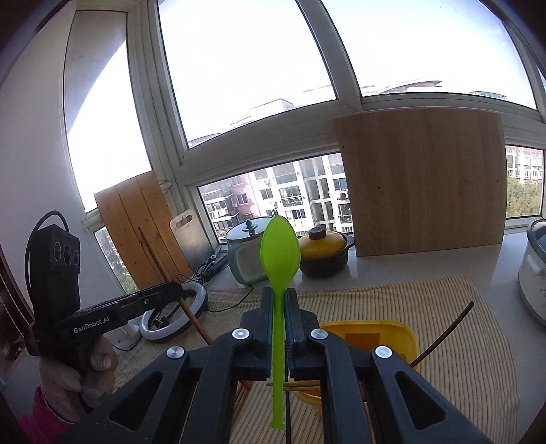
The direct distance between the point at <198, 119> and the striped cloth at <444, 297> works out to 952 mm.
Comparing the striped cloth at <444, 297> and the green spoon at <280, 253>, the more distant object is the striped cloth.
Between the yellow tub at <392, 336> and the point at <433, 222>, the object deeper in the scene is the point at <433, 222>.
